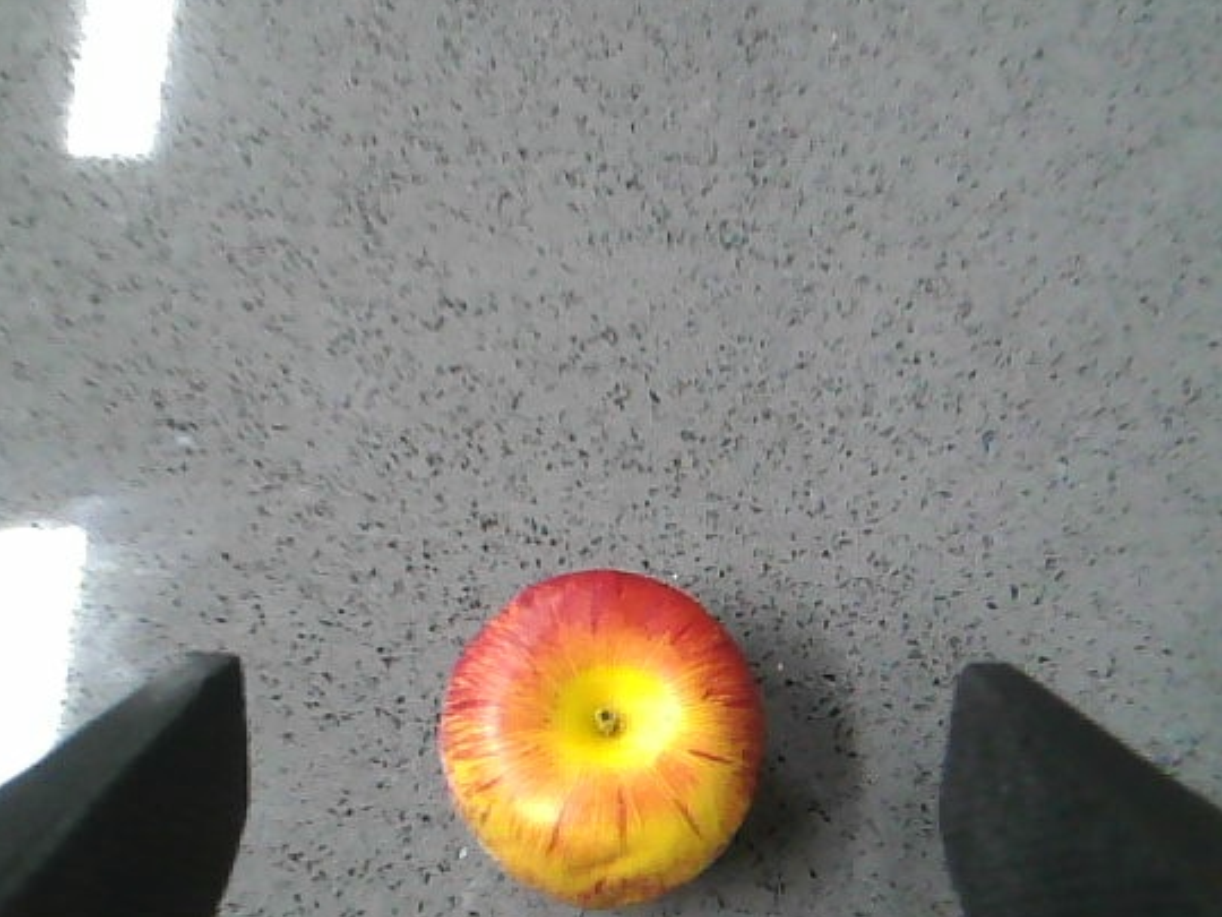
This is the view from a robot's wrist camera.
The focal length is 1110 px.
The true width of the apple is 6.8 centimetres.
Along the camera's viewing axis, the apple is 23.6 centimetres out.
